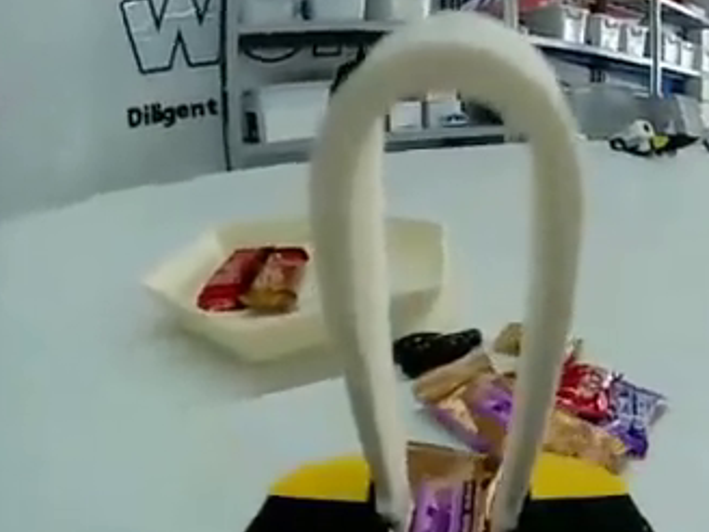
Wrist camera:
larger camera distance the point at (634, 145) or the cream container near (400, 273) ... The point at (634, 145)
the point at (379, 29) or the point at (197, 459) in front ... The point at (197, 459)
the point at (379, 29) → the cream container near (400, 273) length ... 1.934 m
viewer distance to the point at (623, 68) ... 2.965 m
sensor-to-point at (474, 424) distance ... 0.161 m
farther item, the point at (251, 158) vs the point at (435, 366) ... The point at (251, 158)
